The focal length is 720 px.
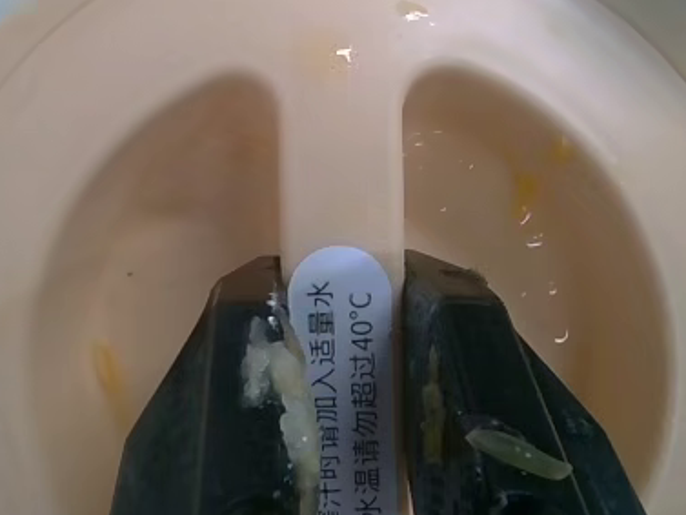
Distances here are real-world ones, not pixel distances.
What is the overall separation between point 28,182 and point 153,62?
0.024 m

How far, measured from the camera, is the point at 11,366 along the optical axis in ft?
0.304

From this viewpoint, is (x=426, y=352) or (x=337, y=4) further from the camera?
(x=337, y=4)

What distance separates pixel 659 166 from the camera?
10.5 cm

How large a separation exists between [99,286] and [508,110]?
2.59 inches

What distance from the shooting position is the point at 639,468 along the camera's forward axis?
101 mm

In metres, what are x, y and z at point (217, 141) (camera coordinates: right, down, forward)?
(-0.019, -0.017, 0.105)

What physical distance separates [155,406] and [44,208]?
39mm

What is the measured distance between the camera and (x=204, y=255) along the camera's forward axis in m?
0.113

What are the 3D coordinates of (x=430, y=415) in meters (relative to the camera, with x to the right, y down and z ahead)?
(0.009, 0.016, 0.076)

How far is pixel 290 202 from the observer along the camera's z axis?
0.091 m

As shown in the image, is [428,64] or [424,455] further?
[428,64]

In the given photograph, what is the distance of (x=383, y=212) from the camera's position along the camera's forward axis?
9.2 centimetres

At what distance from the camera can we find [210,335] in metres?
0.074

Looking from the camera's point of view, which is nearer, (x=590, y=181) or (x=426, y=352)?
(x=426, y=352)

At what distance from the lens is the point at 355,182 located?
9.2 cm

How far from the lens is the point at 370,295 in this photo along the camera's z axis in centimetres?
8.9

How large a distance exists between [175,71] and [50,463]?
0.056 meters

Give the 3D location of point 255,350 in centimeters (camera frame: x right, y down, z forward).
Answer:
(-0.9, 0.9, 7.2)
